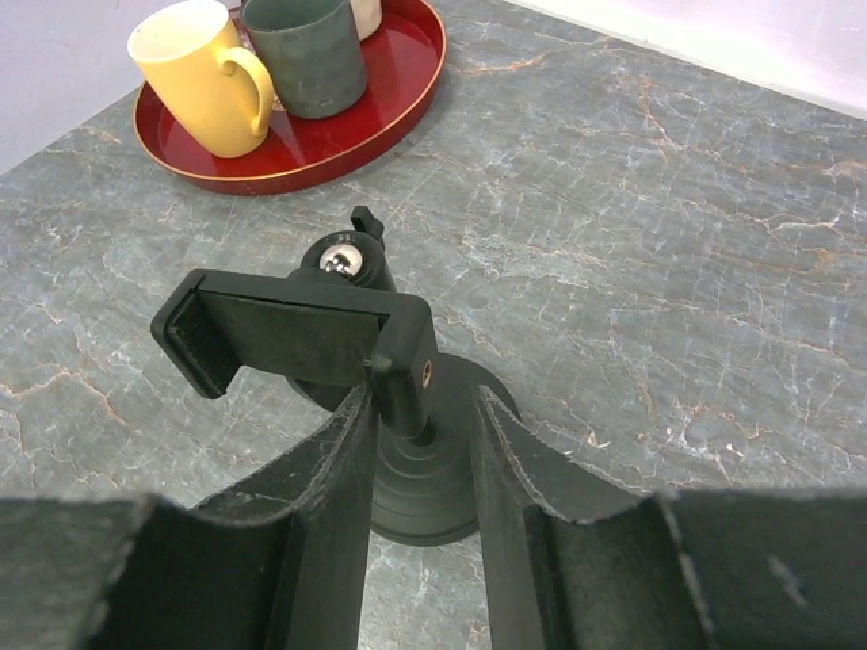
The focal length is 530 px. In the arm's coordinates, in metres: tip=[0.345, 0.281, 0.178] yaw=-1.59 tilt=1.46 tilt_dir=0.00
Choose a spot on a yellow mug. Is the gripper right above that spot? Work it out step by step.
Yellow mug: pixel (212, 81)
Spot straight below the gripper: (424, 400)
Offset right in the picture: about -0.174 m
Offset up in the picture: about 0.314 m
Picture right, in the arm's axes = (cos(yaw), sin(yaw)) = (cos(-1.59), sin(-1.59)) = (-0.019, -1.000)
Picture up, in the arm's axes = (-sin(yaw), cos(yaw)) = (1.000, -0.019)
Move = offset right * picture right + offset up * picture up = -0.174 * (-0.019, -1.000) + 0.314 * (1.000, -0.019) = (0.317, 0.168) m
Target = tip + move = (0.345, 0.281) + (0.317, 0.168) = (0.662, 0.449) m
Distance to move = sqrt(0.317^2 + 0.168^2) = 0.359 m
Lined up (within 0.02 m)? 0.359 >= 0.02, so no
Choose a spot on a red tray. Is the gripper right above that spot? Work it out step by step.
Red tray: pixel (302, 155)
Spot straight below the gripper: (424, 400)
Offset right in the picture: about -0.128 m
Offset up in the picture: about 0.316 m
Picture right, in the arm's axes = (cos(yaw), sin(yaw)) = (cos(-1.59), sin(-1.59)) = (-0.019, -1.000)
Picture up, in the arm's axes = (-sin(yaw), cos(yaw)) = (1.000, -0.019)
Move = offset right * picture right + offset up * picture up = -0.128 * (-0.019, -1.000) + 0.316 * (1.000, -0.019) = (0.318, 0.122) m
Target = tip + move = (0.345, 0.281) + (0.318, 0.122) = (0.663, 0.403) m
Distance to move = sqrt(0.318^2 + 0.122^2) = 0.341 m
Lined up (within 0.02 m)? 0.341 >= 0.02, so no
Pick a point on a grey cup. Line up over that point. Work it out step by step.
Grey cup: pixel (305, 39)
Spot straight below the gripper: (424, 400)
Offset right in the picture: about -0.103 m
Offset up in the picture: about 0.348 m
Picture right, in the arm's axes = (cos(yaw), sin(yaw)) = (cos(-1.59), sin(-1.59)) = (-0.019, -1.000)
Picture up, in the arm's axes = (-sin(yaw), cos(yaw)) = (1.000, -0.019)
Move = offset right * picture right + offset up * picture up = -0.103 * (-0.019, -1.000) + 0.348 * (1.000, -0.019) = (0.350, 0.096) m
Target = tip + move = (0.345, 0.281) + (0.350, 0.096) = (0.695, 0.377) m
Distance to move = sqrt(0.350^2 + 0.096^2) = 0.363 m
Lined up to begin with (within 0.02 m)? 0.363 >= 0.02, so no
